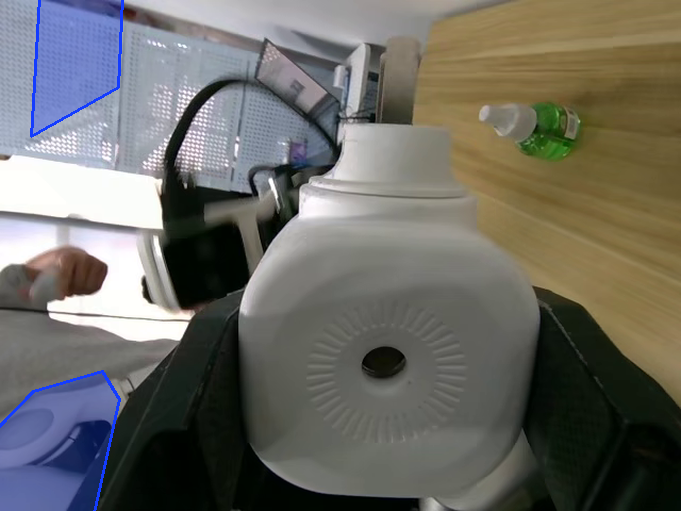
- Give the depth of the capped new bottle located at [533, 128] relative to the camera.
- Around 32.4 cm
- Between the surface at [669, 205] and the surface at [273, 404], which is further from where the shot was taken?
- The surface at [669, 205]
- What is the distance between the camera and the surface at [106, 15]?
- Around 114.7 cm
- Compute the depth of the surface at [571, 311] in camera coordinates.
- Around 7.5 cm
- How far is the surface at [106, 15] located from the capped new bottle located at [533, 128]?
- Around 128.4 cm
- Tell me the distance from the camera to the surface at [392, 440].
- Around 8.0 cm
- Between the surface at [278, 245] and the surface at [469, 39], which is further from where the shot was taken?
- The surface at [469, 39]
